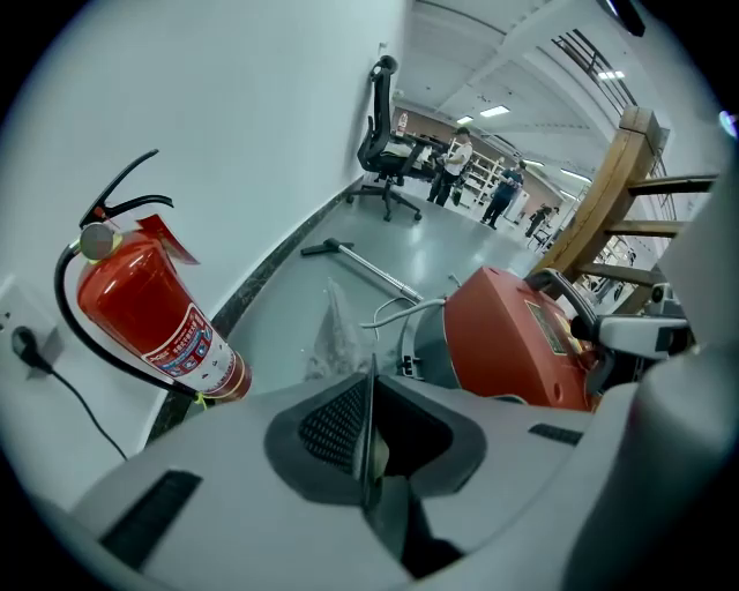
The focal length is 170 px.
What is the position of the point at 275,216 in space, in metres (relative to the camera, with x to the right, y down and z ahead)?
(-0.335, -0.273, 0.551)

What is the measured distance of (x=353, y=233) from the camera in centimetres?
102.9

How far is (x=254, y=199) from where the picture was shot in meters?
0.409

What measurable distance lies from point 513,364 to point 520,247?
3.523 m

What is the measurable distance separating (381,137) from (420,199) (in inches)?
56.44

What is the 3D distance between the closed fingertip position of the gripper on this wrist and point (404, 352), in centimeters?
9.0

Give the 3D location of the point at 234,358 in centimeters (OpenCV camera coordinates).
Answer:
(-28.7, 14.1, 30.6)

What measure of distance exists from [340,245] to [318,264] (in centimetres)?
13.1

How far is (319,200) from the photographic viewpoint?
0.913 meters

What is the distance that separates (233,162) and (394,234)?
3.310 feet

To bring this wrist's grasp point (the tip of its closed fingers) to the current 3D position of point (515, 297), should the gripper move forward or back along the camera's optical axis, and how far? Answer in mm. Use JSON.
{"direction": "forward", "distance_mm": 23}

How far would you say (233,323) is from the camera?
44.5 centimetres

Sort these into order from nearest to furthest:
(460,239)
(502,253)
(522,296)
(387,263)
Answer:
(522,296)
(387,263)
(460,239)
(502,253)

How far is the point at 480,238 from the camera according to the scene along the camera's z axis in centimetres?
183.0

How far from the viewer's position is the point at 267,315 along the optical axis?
51.0 cm

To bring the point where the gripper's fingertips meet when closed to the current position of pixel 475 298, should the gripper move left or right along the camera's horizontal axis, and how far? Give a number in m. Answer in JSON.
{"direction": "right", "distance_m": 0.091}

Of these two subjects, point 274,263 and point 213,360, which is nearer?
point 213,360

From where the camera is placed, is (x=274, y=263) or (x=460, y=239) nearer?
(x=274, y=263)

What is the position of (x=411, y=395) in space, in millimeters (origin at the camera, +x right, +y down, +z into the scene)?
(21, 50, 76)

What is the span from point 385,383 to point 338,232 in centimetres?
100.6

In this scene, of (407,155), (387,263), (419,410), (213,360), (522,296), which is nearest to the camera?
(419,410)

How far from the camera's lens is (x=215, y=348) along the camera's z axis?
23.2 centimetres

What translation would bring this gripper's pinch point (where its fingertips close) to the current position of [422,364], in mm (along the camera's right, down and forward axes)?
(51, 27, 73)

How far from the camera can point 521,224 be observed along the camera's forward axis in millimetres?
3581

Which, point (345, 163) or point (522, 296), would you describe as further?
point (345, 163)

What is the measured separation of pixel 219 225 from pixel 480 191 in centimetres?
632.7

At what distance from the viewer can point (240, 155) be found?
29.0 centimetres
